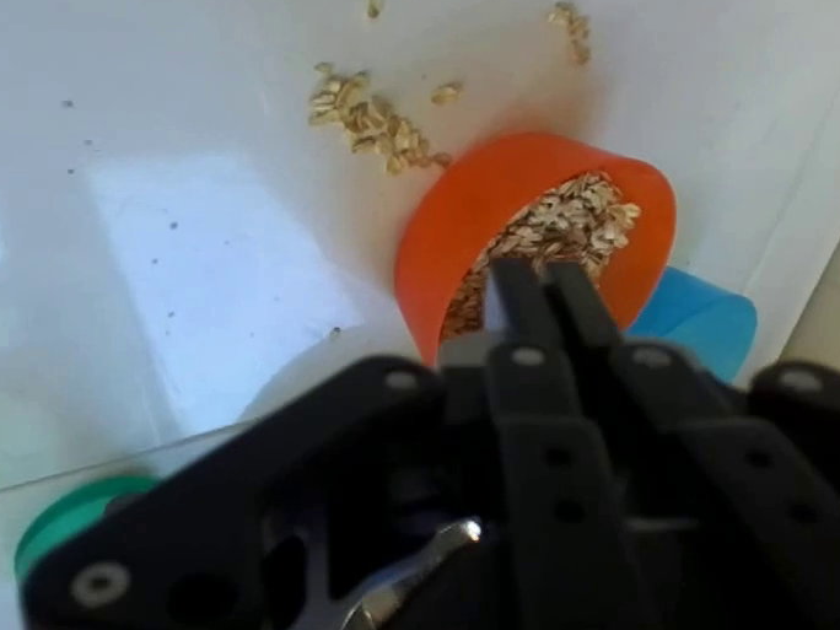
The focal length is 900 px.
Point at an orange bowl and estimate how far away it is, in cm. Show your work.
Pixel: (441, 230)
Opposite edges: (395, 260), (675, 210)
Span in pixels = √((675 − 395)² + (260 − 210)²) = 284 px
Physical span ≈ 11.4 cm
Depth = focal length × physical span / span in pixels = 900 × 11.4 / 284 = 36.1 cm
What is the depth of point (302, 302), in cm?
34.0
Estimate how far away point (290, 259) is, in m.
0.33
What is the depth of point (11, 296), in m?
0.27
